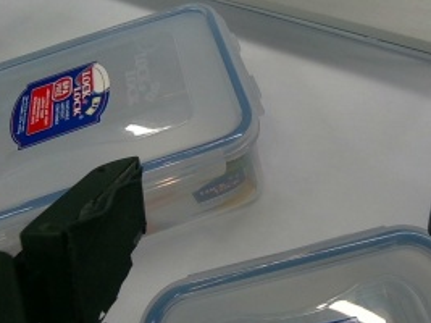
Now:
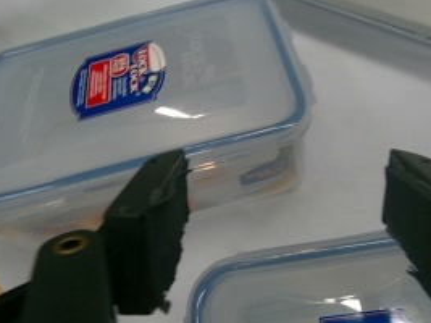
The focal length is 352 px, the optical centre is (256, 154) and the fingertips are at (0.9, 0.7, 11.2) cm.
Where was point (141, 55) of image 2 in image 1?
[84, 77]
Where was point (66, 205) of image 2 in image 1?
[7, 240]
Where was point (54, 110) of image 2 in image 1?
out of view
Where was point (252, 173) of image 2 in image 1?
[206, 189]
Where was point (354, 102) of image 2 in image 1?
[311, 108]
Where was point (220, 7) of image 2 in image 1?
[166, 23]
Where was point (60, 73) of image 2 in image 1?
[1, 101]
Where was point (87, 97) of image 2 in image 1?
[29, 124]
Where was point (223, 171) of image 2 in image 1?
[173, 190]
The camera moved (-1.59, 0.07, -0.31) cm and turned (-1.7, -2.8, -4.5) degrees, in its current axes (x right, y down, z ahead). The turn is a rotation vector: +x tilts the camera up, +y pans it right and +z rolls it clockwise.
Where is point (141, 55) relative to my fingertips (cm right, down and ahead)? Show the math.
Match in image 1: (84, 77)
Lens distortion: small
Without the rotation = (84, 77) rotated by (1.7, 2.8, 4.5) degrees = (110, 55)
Disparity in x = 110 - 141 = -31 px
Pixels from centre = 110 - 256 = -146 px
Depth = (focal length × move right - pixels from centre × move ahead) / disparity = (352 × (-1.59) - (-146) × (-0.31)) / (-31) = (-559.68 - 45.26) / (-31) = -604.94 / (-31) = 19.5 cm
Right of the camera = (x - centre x) × depth / focal length = (141 - 256) × 19.5 / 352 = -6.4 cm
Down from the camera = (y - centre y) × depth / focal length = (55 - 154) × 19.5 / 352 = -5.5 cm
From the fingertips = (right, down, depth) - fingertips = (-6.4, -5.5, 19.5) - (0.9, 0.7, 11.2) = (-7.3, -6.2, 8.3) cm
If I closed now, would that point be between the fingertips? no
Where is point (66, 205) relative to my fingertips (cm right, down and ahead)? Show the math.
Match in image 1: (7, 240)
Lens distortion: small
Without the rotation = (7, 240) rotated by (1.7, 2.8, 4.5) degrees = (28, 208)
Disparity in x = 28 - 66 = -38 px
Pixels from centre = 28 - 256 = -228 px
Depth = (focal length × move right - pixels from centre × move ahead) / disparity = (352 × (-1.59) - (-228) × (-0.31)) / (-38) = (-559.68 - 70.68) / (-38) = -630.36 / (-38) = 16.6 cm
Right of the camera = (x - centre x) × depth / focal length = (66 - 256) × 16.6 / 352 = -9.0 cm
Down from the camera = (y - centre y) × depth / focal length = (205 - 154) × 16.6 / 352 = 2.4 cm
From the fingertips = (right, down, depth) - fingertips = (-9.0, 2.4, 16.6) - (0.9, 0.7, 11.2) = (-9.9, 1.7, 5.4) cm
If I closed now, would that point be between the fingertips? no
